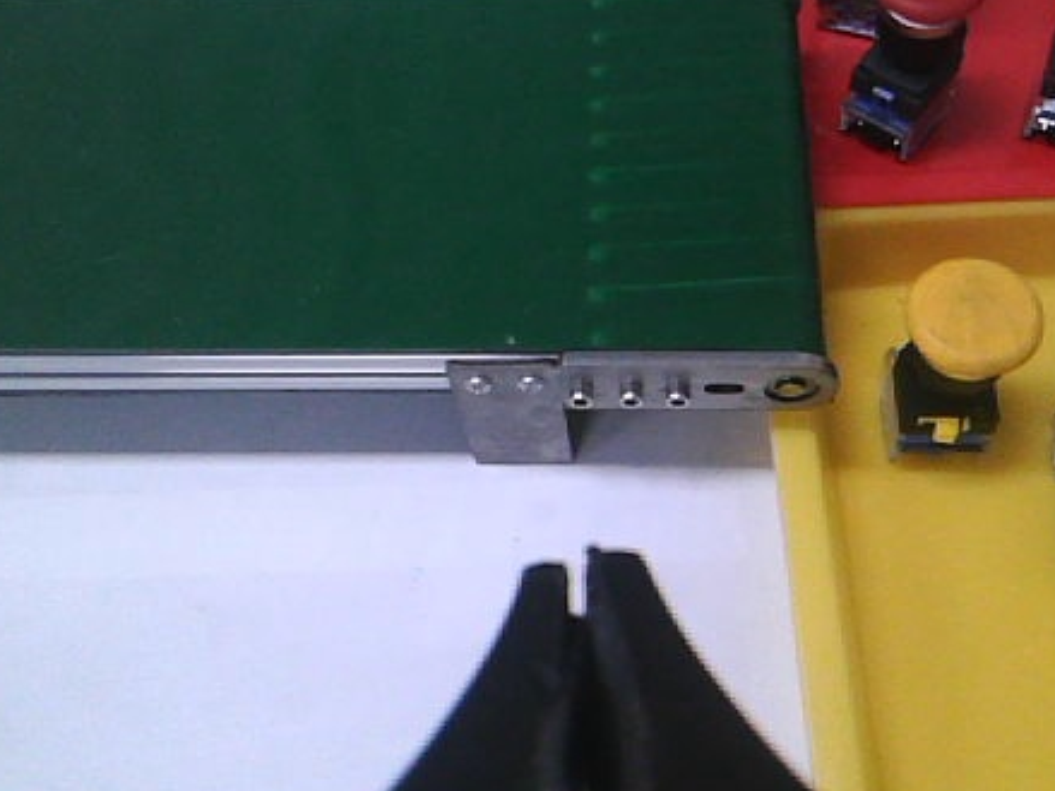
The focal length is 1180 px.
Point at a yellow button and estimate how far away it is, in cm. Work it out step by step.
Position in the image: (974, 313)
Opposite edges: (907, 318), (1041, 318)
Apparent size = 1041 - 907 = 134 px
Physical size: about 3.6 cm
Depth = focal length * physical size / apparent size = 1180 * 3.6 / 134 = 31.7 cm
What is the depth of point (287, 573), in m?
0.39
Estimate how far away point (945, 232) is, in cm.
41.4
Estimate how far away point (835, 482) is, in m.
0.39
